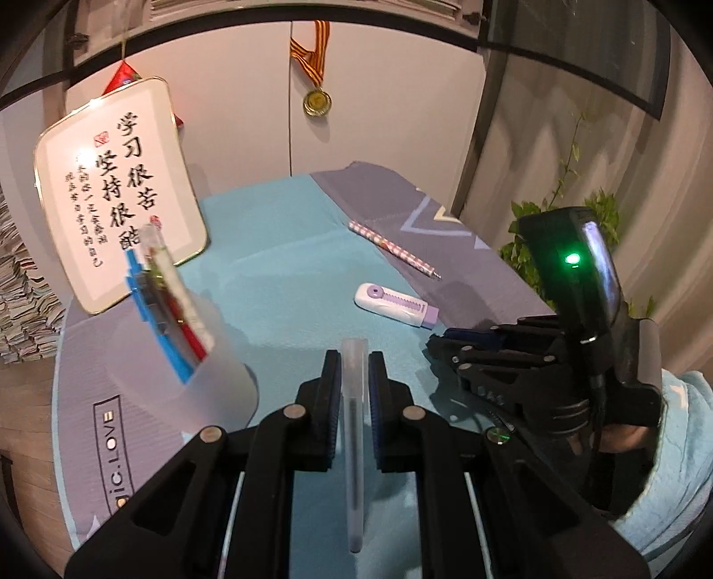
Between point (484,204) and point (490,98), the greater distance from the camera belongs to point (484,204).
The range from the camera to point (192,121) is 15.9 inches.
In camera coordinates, point (408,398) has a depth of 3.6 inches.
The distance from point (408,398) to point (372,503) is 4.6 inches.
